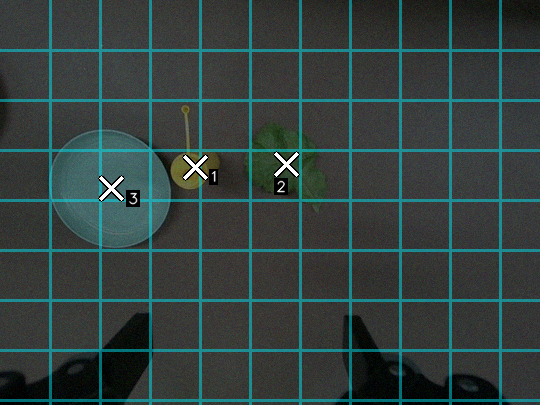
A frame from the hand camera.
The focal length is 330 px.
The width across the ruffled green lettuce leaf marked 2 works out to 0.14 meters.
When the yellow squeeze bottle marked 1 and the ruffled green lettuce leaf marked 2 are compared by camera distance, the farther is the ruffled green lettuce leaf.
